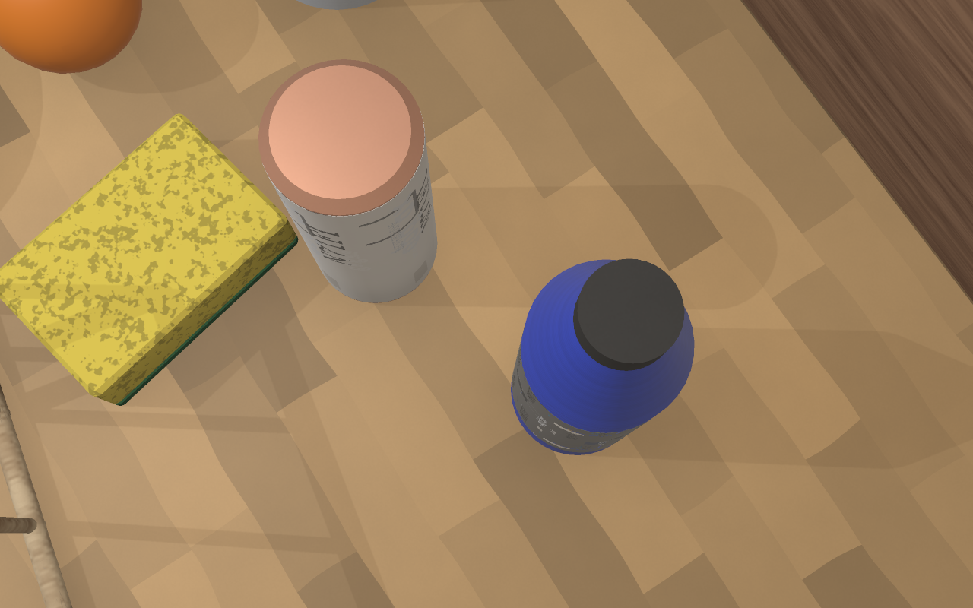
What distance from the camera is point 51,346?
1.372 ft

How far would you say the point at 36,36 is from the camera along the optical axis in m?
0.430

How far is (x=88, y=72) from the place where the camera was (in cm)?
47.9

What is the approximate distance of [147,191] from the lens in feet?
1.420

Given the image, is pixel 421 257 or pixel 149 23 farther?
pixel 149 23

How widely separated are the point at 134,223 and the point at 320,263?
8.1 centimetres

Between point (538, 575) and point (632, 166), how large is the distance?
184mm

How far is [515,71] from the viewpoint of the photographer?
482 mm

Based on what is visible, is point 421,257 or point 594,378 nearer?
point 594,378

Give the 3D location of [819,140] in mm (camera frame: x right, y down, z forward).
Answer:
(151, -74, 477)

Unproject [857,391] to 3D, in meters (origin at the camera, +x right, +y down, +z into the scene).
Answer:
(0.159, 0.037, 0.452)

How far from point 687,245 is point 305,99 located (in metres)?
0.200

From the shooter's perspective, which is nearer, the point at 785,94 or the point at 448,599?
the point at 448,599

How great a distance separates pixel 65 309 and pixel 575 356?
0.731 feet

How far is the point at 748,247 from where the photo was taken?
0.465 metres

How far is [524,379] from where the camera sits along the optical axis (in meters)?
0.360

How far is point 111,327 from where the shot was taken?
1.379ft
